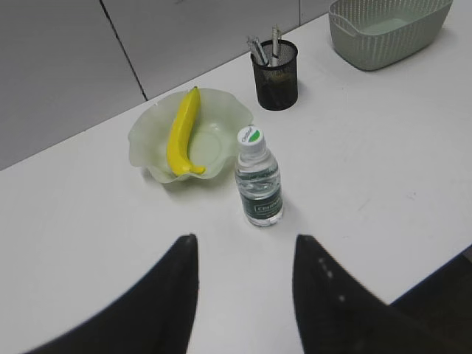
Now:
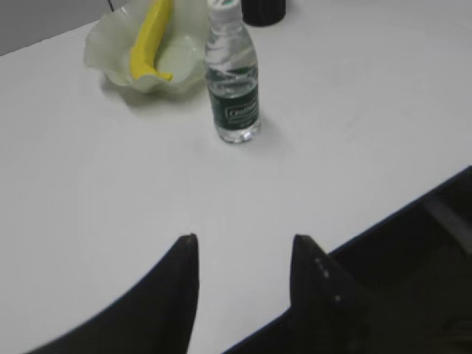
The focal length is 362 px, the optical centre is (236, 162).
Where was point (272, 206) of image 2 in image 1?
hidden
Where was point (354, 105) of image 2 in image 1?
[363, 188]
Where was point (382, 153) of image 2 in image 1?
[390, 235]
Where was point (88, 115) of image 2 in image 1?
[136, 204]
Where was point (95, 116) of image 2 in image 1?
[141, 205]
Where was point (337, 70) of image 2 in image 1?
[345, 153]
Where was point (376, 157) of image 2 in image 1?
[385, 239]
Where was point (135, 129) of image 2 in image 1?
[176, 216]
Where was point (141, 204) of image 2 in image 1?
hidden
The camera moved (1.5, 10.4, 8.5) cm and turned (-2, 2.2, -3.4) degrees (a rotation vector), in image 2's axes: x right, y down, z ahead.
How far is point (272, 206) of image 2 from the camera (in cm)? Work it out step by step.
Same point in image 1: hidden, so can't triangulate
Estimated depth ≈ 39.6 cm
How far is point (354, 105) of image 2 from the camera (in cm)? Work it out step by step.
Same point in image 1: (363, 188)
Lens distortion: small
With the camera's turn undone = (363, 188) rotated by (2, -2.2, 3.4) degrees = (346, 182)
Disparity in y = 182 - 105 = 77 px
Pixels from centre = 182 - 162 = 20 px
Depth = (focal length * move down - pixels from centre * move ahead) / disparity = (362 * 10.4 - 20 * 8.5) / 77 = (3764.8 - 170) / 77 = 3594.8 / 77 = 46.7 cm
